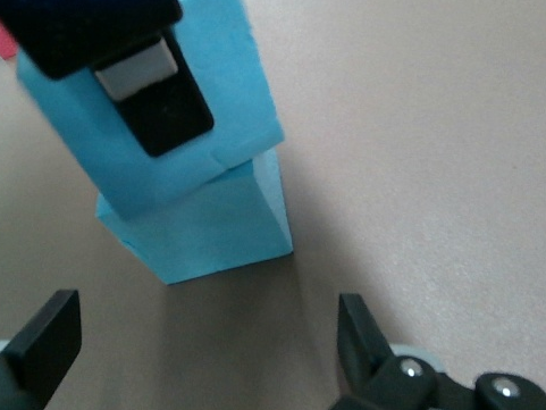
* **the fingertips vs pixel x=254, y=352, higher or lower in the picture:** higher
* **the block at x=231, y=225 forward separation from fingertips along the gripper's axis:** 12 millimetres
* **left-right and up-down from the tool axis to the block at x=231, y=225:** 6 millimetres right, 26 millimetres up
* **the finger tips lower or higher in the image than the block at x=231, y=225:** lower
